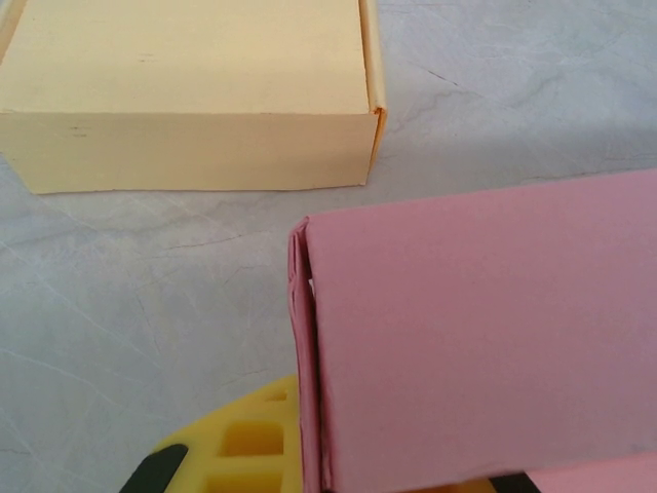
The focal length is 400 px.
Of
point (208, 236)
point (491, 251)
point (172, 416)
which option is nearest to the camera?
point (491, 251)

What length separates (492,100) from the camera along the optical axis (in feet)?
0.686

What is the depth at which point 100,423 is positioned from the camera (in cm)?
13.9

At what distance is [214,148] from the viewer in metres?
0.159

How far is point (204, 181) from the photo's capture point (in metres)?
0.173

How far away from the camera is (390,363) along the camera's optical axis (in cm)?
5.2

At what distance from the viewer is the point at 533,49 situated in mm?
226

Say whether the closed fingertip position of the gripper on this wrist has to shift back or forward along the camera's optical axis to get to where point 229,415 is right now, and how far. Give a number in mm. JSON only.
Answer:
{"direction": "back", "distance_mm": 21}

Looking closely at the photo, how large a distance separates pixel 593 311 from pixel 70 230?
18.4 cm

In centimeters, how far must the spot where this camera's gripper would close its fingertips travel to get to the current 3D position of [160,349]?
8.4

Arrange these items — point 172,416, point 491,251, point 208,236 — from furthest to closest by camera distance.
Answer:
1. point 208,236
2. point 172,416
3. point 491,251

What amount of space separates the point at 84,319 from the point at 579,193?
16.4 centimetres

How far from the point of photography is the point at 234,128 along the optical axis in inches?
5.96

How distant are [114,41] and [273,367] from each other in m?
0.141

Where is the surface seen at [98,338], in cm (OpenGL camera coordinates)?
(-8.5, -3.4, -15.1)

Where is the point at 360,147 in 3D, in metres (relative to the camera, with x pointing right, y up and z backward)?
(0.015, 0.040, -0.162)

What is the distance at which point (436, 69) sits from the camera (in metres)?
0.216

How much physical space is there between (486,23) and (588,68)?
0.205 feet

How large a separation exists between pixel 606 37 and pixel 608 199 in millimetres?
239

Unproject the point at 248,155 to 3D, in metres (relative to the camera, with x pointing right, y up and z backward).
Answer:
(-0.030, 0.037, -0.162)

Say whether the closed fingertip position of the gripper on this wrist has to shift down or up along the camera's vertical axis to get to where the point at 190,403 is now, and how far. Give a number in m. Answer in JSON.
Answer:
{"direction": "down", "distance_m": 0.020}

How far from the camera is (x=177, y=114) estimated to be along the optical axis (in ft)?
0.475

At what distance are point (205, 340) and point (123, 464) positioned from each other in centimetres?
4.8

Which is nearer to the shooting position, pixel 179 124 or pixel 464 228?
pixel 464 228

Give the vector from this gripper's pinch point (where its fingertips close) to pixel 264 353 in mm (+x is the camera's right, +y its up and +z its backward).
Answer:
(-23, -5, -58)

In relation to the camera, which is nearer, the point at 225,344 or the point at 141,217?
the point at 225,344
